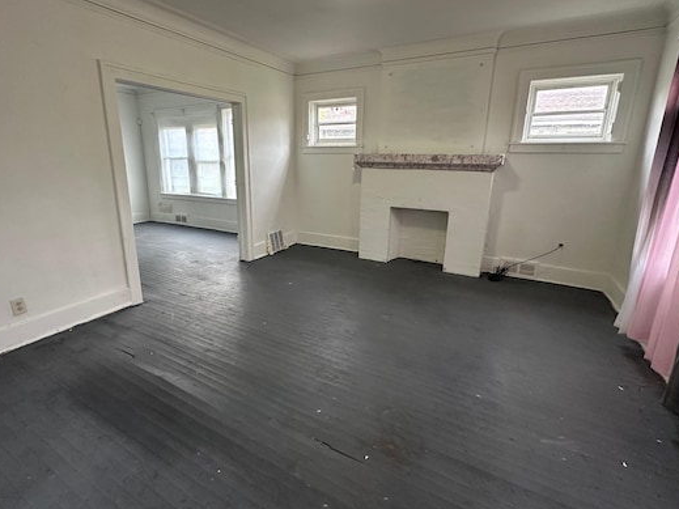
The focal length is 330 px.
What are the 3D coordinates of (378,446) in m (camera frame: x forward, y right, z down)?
(1.67, 0.18, 0.92)

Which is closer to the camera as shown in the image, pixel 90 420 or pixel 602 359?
pixel 90 420

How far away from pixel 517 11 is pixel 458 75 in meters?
0.84

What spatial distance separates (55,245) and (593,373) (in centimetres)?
387

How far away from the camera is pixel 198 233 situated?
19.4 ft

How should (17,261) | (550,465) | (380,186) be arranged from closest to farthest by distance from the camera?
1. (550,465)
2. (17,261)
3. (380,186)

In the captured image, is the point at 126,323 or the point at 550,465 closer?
the point at 550,465

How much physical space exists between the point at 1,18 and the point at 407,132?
3.74m

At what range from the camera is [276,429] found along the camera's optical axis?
1729 millimetres

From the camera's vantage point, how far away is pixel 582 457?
1666mm

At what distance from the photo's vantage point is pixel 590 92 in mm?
3419

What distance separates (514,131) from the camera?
3.69 meters

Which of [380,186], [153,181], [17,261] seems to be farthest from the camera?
[153,181]

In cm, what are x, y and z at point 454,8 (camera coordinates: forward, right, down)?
(289, 100, -216)

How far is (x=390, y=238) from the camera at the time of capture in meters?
4.44

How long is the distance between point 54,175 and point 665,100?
4.75 meters

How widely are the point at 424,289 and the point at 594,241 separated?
181cm

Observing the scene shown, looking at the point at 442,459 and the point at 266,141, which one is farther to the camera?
the point at 266,141

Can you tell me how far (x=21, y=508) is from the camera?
1281mm

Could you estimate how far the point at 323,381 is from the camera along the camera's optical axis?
212 centimetres

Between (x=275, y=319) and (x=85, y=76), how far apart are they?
2397 millimetres

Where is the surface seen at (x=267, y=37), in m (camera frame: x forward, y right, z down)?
(3.51, -0.80, -2.39)

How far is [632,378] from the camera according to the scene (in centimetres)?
226
